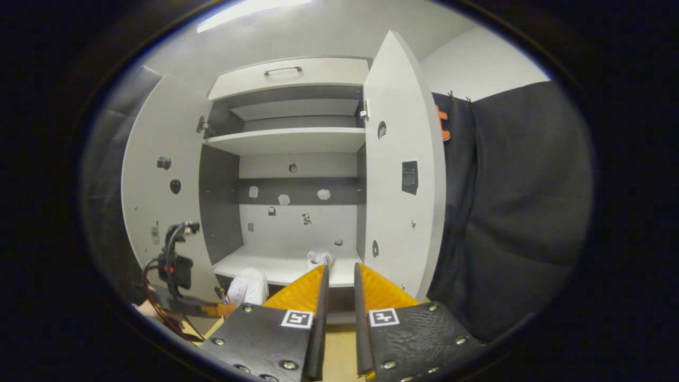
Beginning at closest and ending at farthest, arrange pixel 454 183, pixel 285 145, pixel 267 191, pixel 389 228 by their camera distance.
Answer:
1. pixel 389 228
2. pixel 285 145
3. pixel 267 191
4. pixel 454 183

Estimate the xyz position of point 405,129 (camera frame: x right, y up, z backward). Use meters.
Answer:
(0.082, 0.094, -0.191)

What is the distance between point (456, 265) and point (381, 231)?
0.984 meters

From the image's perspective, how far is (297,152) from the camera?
653 mm

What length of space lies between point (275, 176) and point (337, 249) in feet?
1.427

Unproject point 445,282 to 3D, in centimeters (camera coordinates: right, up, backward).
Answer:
(71.9, -68.3, -86.6)

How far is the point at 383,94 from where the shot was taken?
9.97 inches

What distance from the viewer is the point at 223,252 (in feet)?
1.592

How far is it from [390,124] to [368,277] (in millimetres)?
242

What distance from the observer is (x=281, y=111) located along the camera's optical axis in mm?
576

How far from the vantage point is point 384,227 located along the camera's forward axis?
27.9 cm

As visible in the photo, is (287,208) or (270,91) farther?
(287,208)

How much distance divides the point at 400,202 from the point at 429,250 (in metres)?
0.089

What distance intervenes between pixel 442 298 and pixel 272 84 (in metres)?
1.619

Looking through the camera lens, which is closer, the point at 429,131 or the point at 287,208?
the point at 429,131

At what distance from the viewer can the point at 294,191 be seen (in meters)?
0.679

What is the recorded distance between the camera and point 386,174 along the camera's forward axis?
0.897 ft

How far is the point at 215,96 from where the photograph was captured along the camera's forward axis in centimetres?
34.6

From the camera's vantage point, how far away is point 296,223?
682mm

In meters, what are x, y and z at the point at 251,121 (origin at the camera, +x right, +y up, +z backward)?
(-0.411, 0.381, -0.635)

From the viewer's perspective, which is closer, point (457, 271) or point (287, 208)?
point (287, 208)

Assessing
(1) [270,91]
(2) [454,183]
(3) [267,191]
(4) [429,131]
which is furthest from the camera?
(2) [454,183]

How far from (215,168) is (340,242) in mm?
591
